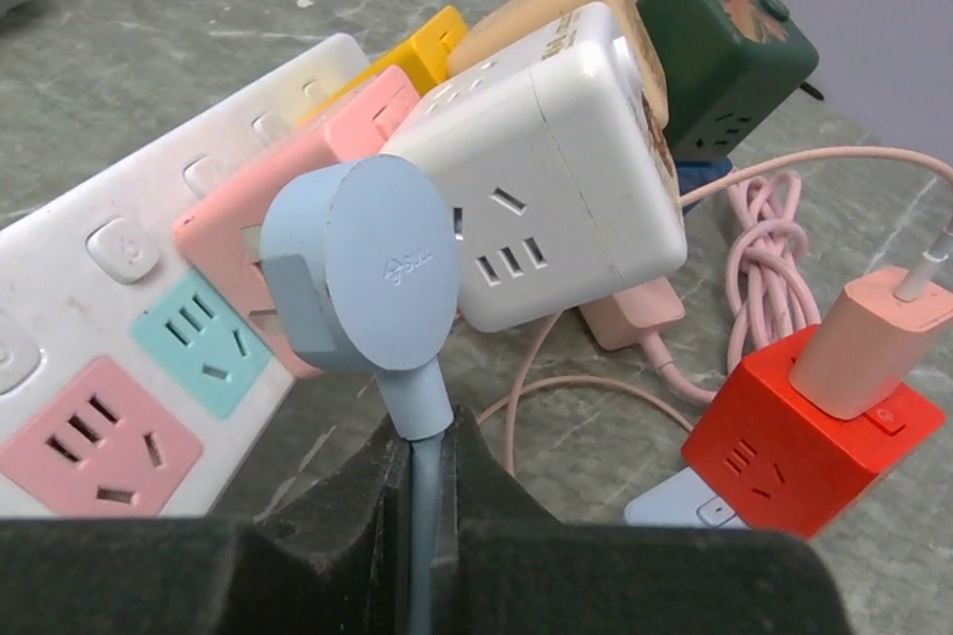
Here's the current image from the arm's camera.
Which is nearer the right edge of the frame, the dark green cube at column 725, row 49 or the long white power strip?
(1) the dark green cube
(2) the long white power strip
(1) the dark green cube
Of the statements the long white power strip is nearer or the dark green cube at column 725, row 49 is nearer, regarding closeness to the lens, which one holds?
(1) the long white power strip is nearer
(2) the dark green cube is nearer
(1) the long white power strip is nearer
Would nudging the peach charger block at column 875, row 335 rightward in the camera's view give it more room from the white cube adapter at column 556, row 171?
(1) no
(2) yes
(2) yes
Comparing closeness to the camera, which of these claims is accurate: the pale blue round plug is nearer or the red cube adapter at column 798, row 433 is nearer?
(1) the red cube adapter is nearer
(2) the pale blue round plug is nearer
(2) the pale blue round plug is nearer
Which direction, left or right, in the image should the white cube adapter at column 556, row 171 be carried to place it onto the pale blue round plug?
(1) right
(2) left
(2) left
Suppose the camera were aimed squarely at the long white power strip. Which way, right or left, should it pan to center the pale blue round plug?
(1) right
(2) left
(1) right
